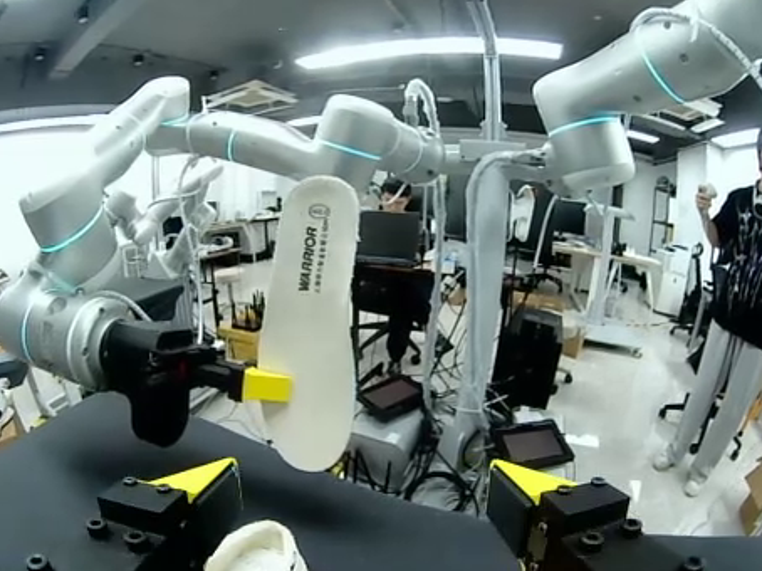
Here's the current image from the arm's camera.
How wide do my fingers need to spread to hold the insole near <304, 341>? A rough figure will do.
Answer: 7cm.
